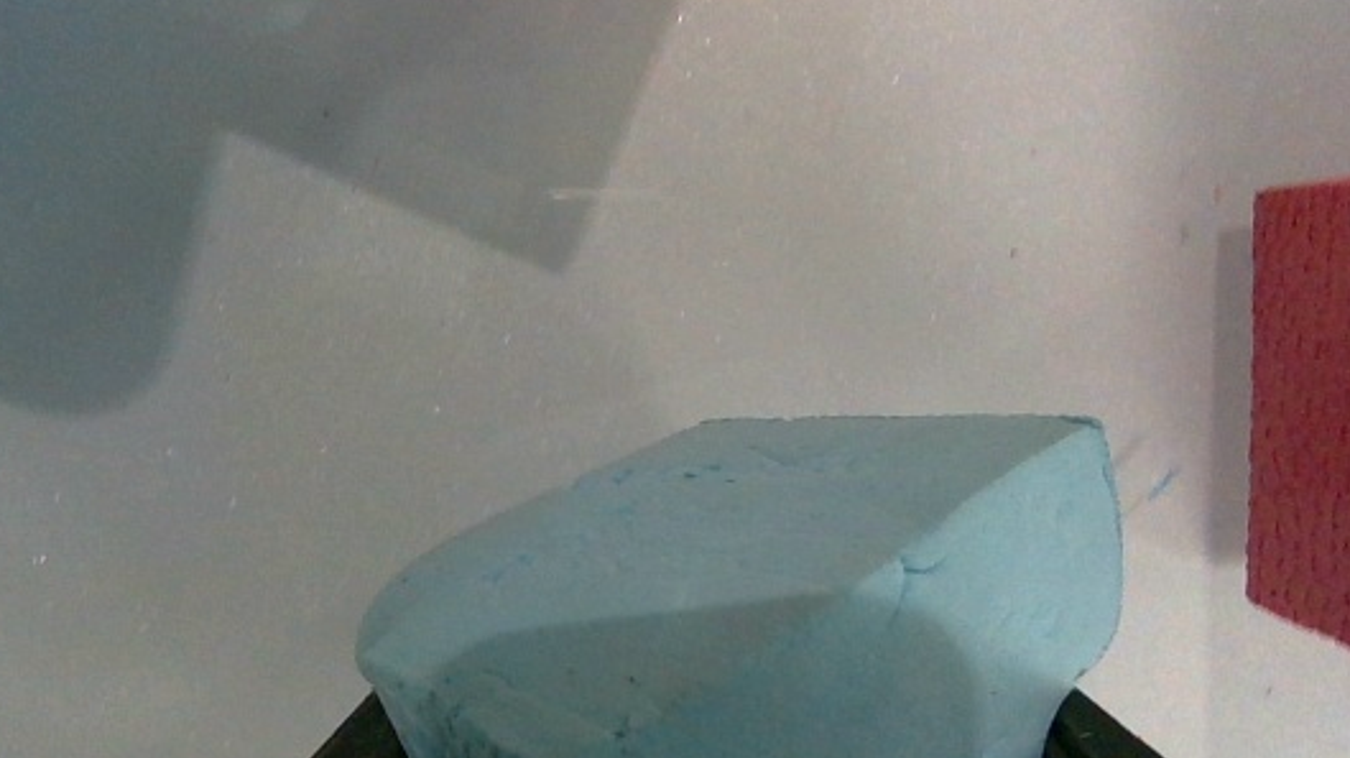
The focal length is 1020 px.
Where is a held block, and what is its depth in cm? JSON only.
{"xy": [774, 705], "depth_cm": 7.2}
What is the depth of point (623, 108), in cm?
13.6
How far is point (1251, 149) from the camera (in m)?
0.14
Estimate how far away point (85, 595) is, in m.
0.14
